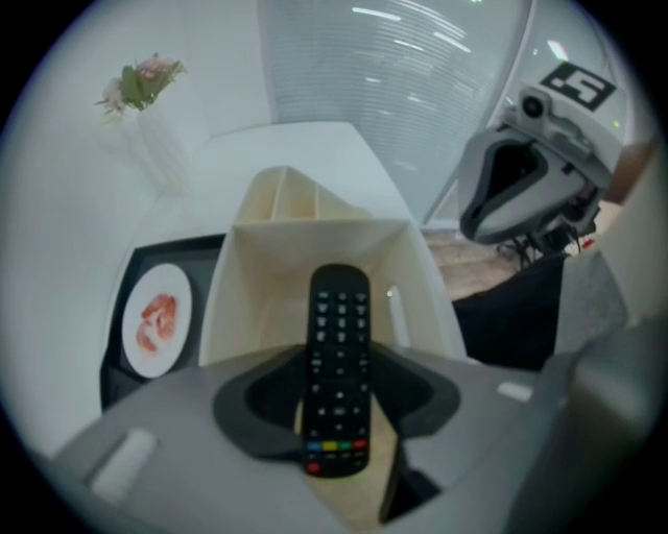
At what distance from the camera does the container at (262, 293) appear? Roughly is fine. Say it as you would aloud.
Thirteen centimetres
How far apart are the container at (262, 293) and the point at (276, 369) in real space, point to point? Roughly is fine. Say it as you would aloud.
Eight centimetres
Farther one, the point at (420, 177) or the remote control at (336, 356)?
The point at (420, 177)
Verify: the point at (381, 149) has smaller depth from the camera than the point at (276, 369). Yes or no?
No
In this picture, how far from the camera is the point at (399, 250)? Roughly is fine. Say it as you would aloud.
Eleven centimetres
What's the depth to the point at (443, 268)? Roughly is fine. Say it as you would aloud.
One hundred thirteen centimetres
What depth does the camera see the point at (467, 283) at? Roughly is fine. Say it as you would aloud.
One hundred eight centimetres
